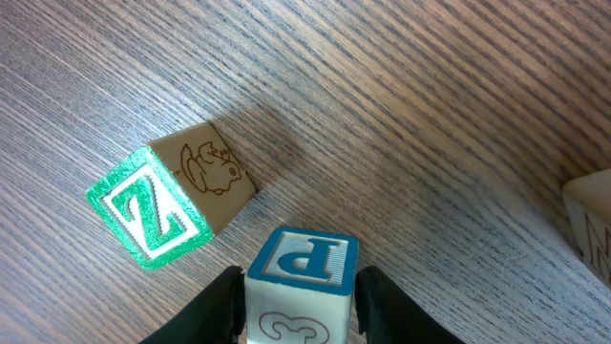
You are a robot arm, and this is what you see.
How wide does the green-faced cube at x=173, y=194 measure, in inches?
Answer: To grasp the green-faced cube at x=173, y=194, the gripper must open about 1.1 in.
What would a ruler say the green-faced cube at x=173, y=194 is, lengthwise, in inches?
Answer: Along its longest axis, the green-faced cube at x=173, y=194 measures 1.6 in.
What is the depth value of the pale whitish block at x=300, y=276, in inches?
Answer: From the lens, the pale whitish block at x=300, y=276 is about 3.3 in away.
